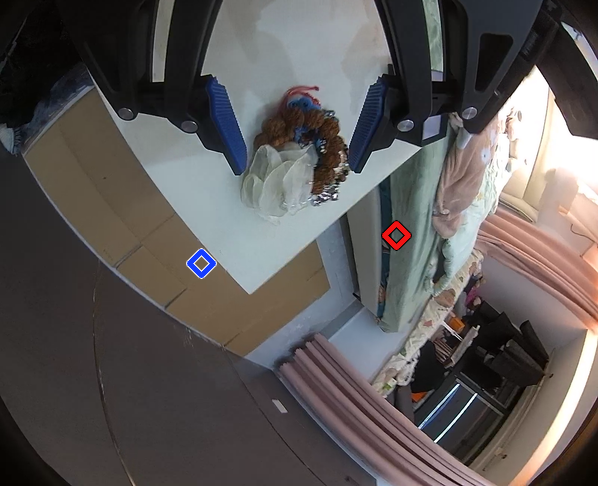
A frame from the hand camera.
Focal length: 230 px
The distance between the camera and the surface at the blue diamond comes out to 29 inches.
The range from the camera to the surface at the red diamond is 29 inches.
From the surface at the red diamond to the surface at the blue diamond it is 27 inches.
